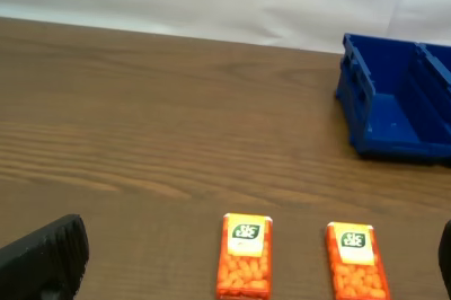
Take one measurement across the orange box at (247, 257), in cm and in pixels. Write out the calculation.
True size ≈ 3.6 cm
Edge pixels: (220, 255), (270, 260)
Size in the image = √((270 − 220)² + (260 − 255)²) = 50 px
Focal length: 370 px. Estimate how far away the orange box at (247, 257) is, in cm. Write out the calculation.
Depth = focal length × true size ÷ size in the image = 370 × 3.6 ÷ 50 = 26.6 cm
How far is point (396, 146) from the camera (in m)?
0.363
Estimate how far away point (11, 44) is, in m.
0.520
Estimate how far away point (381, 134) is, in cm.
42.5
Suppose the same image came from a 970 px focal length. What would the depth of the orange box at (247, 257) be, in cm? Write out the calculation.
Depth = focal length × true size ÷ size in the image = 970 × 3.6 ÷ 50 = 69.8 cm
